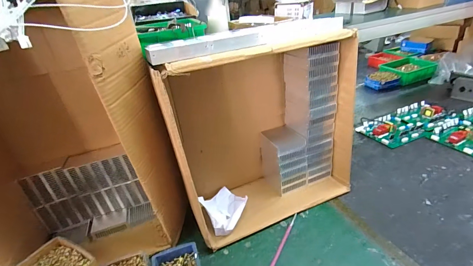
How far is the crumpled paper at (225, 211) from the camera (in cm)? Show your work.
Endpoints: (202, 196), (221, 236)
Real span ≈ 11.3 cm
Apparent span = √((221 − 202)² + (236 − 196)²) = 44 px
Focal length ≈ 260 px
Depth = focal length × real span / apparent span = 260 × 11.3 / 44 = 66.8 cm
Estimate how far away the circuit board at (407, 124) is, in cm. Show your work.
Endpoints: (358, 132), (443, 107)
Real span ≈ 33.8 cm
Apparent span = √((443 − 358)² + (132 − 107)²) = 89 px
Depth = focal length × real span / apparent span = 260 × 33.8 / 89 = 98.7 cm
